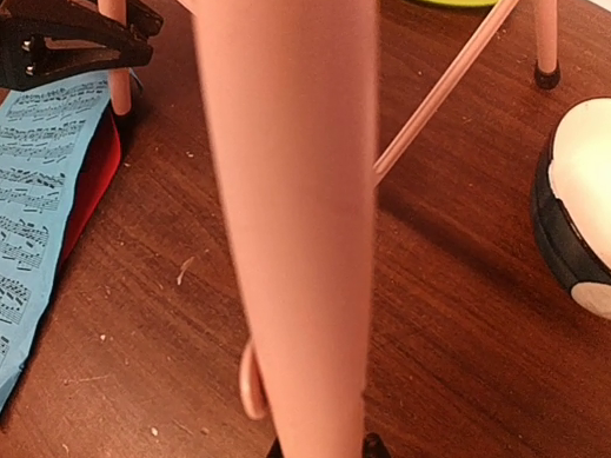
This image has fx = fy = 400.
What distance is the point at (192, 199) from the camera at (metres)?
It's about 0.233 m away.
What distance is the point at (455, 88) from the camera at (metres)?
It's about 0.248 m away.
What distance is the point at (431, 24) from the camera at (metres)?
It's about 0.284 m away.
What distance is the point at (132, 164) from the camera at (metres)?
It's about 0.253 m away.
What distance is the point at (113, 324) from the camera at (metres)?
It's about 0.203 m away.
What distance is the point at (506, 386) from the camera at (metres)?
It's about 0.163 m away.
